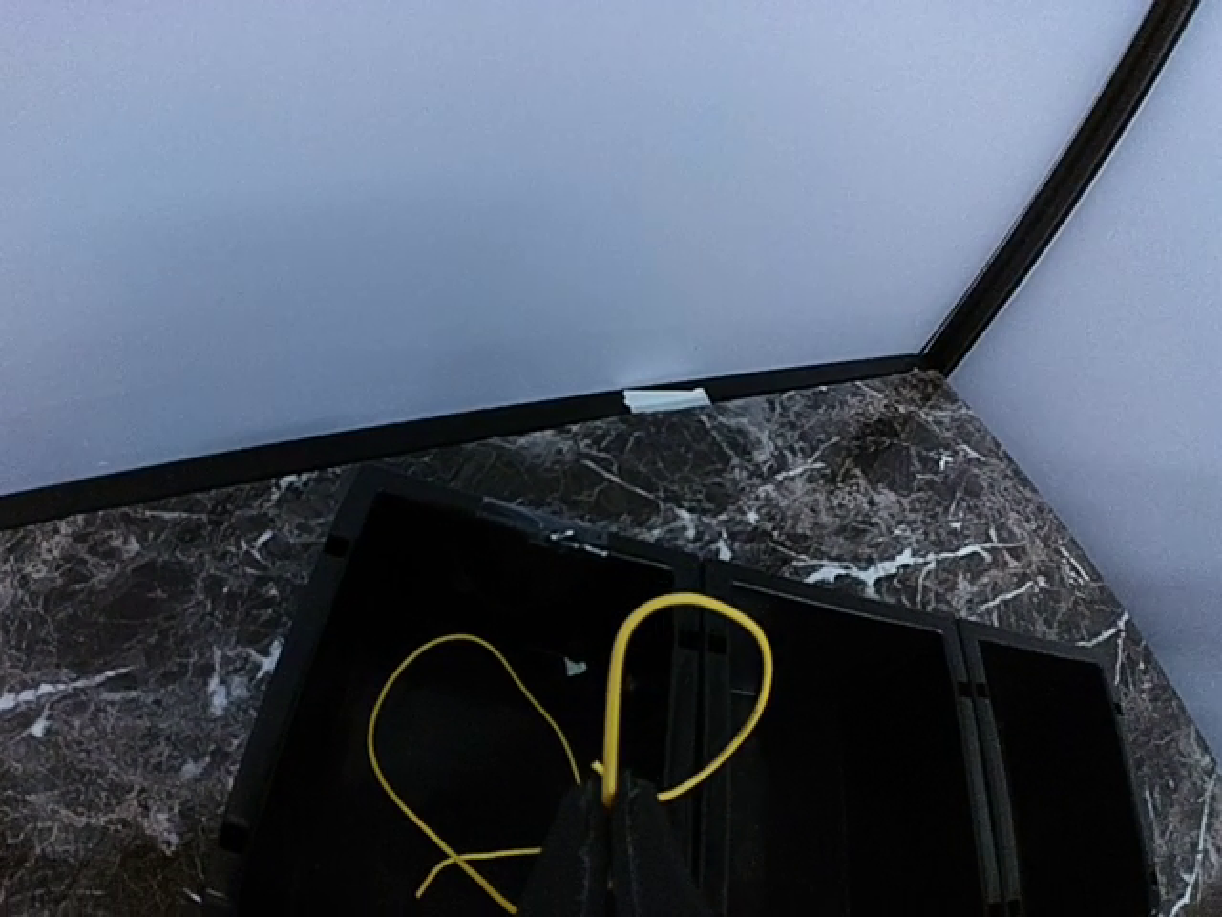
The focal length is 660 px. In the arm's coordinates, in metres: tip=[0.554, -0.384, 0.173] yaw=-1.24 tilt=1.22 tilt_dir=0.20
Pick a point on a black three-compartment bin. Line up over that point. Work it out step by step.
Black three-compartment bin: pixel (884, 791)
Where the gripper would land: (474, 898)
Gap right in the image ≈ 0.162 m
Gap up in the image ≈ 0.038 m
Image right, in the arm's axes = (cos(yaw), sin(yaw)) = (cos(-1.24), sin(-1.24)) = (0.325, -0.946)
Image up, in the arm's axes = (-sin(yaw), cos(yaw)) = (0.946, 0.325)
Move = gap right × image right + gap up × image up = 0.162 × (0.325, -0.946) + 0.038 × (0.946, 0.325) = (0.089, -0.141) m
New position = tip + move = (0.554, -0.384) + (0.089, -0.141) = (0.643, -0.525) m
Length of the move = √(0.089² + (-0.141)²) = 0.167 m
Lined up before moving (within 0.02 m)? 0.167 ≥ 0.02, so no
